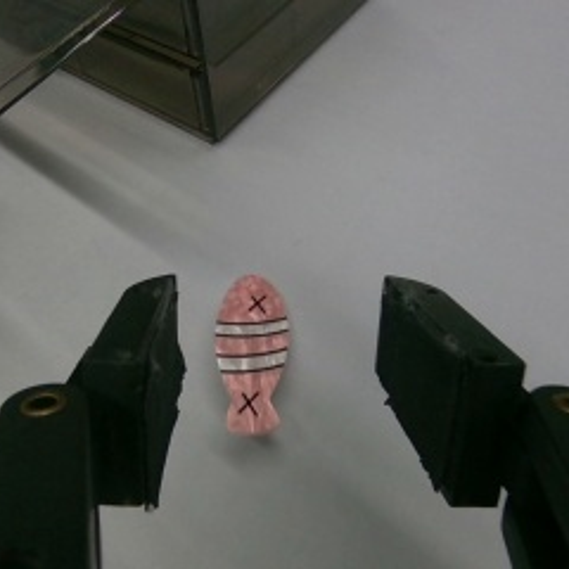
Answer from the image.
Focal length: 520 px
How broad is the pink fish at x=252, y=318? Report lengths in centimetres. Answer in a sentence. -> Measured across, the pink fish at x=252, y=318 comes to 2.1 centimeters.
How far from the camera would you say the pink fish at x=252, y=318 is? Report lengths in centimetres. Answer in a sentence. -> In camera coordinates, the pink fish at x=252, y=318 has a depth of 16.1 centimeters.
